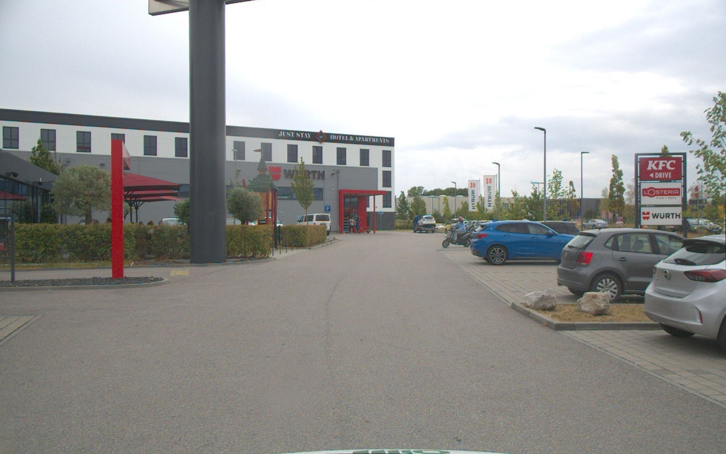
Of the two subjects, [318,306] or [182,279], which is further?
[182,279]

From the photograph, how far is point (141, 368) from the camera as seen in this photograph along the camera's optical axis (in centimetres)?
649

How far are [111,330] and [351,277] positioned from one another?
28.3 feet

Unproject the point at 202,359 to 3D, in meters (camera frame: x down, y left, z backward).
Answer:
(1.46, 1.87, -6.85)

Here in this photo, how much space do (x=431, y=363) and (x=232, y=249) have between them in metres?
17.0

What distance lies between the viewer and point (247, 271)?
17943mm

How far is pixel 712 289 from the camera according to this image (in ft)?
23.9

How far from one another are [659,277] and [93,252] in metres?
17.2

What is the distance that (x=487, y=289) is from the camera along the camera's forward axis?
14.1 metres

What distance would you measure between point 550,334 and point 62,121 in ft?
270

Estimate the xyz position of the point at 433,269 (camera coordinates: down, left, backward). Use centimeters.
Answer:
(140, -206, -1959)

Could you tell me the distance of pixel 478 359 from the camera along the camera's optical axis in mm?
7029

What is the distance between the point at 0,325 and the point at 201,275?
7.80 meters

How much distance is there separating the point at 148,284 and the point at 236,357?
25.9 ft

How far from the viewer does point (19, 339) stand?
810 cm

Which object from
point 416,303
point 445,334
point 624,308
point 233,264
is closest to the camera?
point 445,334

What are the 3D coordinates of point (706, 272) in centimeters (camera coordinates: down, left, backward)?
(57, -409, -740)

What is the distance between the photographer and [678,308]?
7607 mm

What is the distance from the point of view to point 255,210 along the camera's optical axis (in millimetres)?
29527

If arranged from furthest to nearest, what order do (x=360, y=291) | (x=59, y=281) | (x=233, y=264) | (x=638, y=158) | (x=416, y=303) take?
(x=638, y=158) > (x=233, y=264) > (x=59, y=281) > (x=360, y=291) > (x=416, y=303)

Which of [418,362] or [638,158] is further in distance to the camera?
[638,158]

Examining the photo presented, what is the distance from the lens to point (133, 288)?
13.7 metres

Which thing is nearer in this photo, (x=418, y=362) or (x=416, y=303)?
(x=418, y=362)
